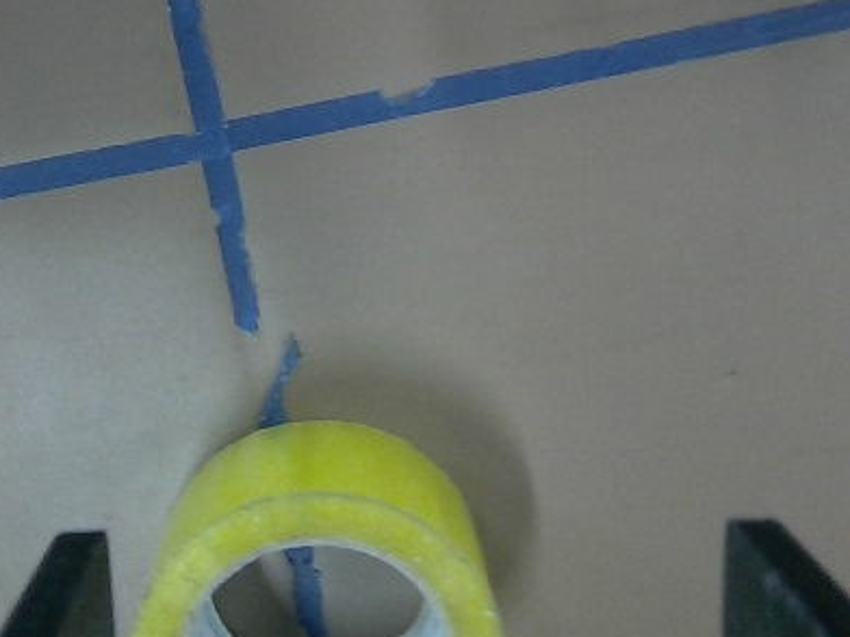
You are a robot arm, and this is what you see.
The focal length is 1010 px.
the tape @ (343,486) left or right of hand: left
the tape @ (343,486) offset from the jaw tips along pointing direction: 5.1 in
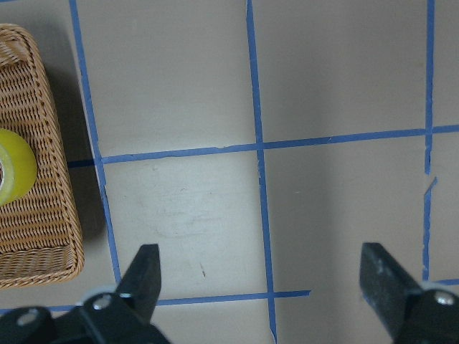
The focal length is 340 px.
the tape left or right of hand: left
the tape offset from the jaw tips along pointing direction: 11.3 in
